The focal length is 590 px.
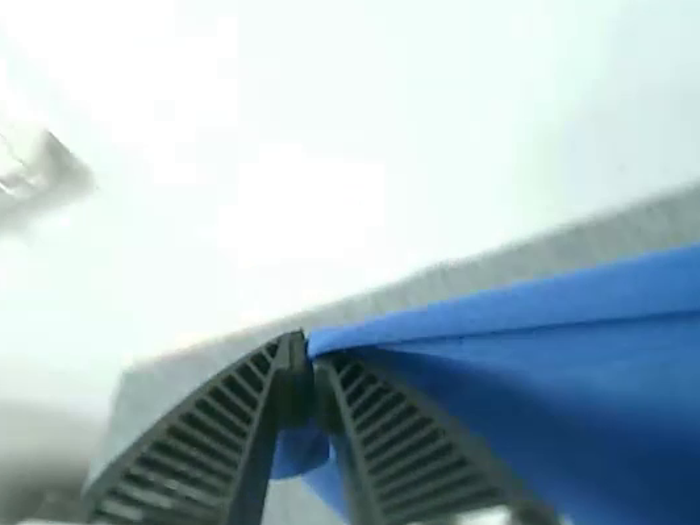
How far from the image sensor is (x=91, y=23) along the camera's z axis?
42.3cm

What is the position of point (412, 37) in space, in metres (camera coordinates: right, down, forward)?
(0.045, -0.162, 0.425)

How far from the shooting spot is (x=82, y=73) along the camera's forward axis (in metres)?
0.449

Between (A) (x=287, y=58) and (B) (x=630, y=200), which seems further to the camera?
(B) (x=630, y=200)

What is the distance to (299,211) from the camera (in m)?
0.534

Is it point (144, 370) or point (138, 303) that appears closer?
point (138, 303)

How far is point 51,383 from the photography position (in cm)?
72.3

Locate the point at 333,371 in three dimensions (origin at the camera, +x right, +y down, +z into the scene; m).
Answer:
(-0.003, 0.022, 0.119)

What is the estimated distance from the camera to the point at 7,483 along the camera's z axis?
893mm

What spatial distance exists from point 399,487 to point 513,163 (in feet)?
1.446

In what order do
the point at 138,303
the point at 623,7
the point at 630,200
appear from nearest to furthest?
the point at 623,7, the point at 630,200, the point at 138,303

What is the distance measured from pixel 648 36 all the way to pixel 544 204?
15.2cm

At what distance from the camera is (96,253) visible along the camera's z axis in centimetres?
57.8

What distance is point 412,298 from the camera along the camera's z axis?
21.99 inches

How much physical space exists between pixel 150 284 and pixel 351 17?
33.9 cm

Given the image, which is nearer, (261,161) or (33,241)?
(261,161)

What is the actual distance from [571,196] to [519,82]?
11.9cm

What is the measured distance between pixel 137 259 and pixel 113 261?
0.025 m

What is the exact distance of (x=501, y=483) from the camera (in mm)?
85

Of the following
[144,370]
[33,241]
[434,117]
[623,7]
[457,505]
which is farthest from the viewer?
[144,370]

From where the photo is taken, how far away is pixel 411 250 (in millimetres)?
558

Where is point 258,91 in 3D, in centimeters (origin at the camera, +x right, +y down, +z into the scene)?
(-7.1, -13.3, 45.7)

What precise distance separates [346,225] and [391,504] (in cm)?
46.4
